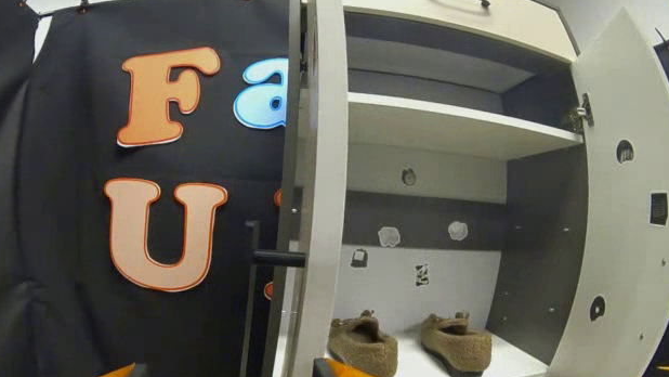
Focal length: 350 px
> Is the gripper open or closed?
It looks open.
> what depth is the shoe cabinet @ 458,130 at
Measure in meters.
0.600 metres
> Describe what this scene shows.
A white and grey cabinet stands open, with a pair of fuzzy brown shoes or slippers on its lower shelf and several small stickers on its back panel and door. To the left, large colorful letters are attached to a black backdrop. Two orange tips show at the bottom edge of the view.
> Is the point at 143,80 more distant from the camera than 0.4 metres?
Yes
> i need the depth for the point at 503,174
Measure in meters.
0.781 metres
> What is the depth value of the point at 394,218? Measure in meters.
0.728 metres
